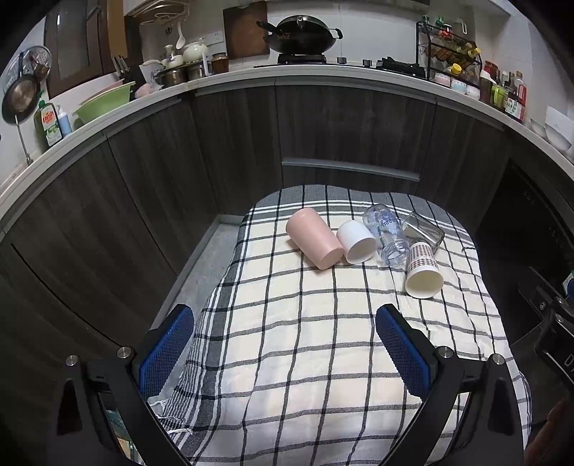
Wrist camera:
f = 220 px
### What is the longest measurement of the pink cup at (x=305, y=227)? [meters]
0.120

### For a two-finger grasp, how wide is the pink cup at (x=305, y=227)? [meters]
0.065

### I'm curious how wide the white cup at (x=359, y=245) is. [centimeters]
5.6

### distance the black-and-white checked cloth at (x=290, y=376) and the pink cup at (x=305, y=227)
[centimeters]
25.2

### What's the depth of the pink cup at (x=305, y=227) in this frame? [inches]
15.6

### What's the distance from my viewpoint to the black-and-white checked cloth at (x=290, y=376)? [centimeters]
27.2

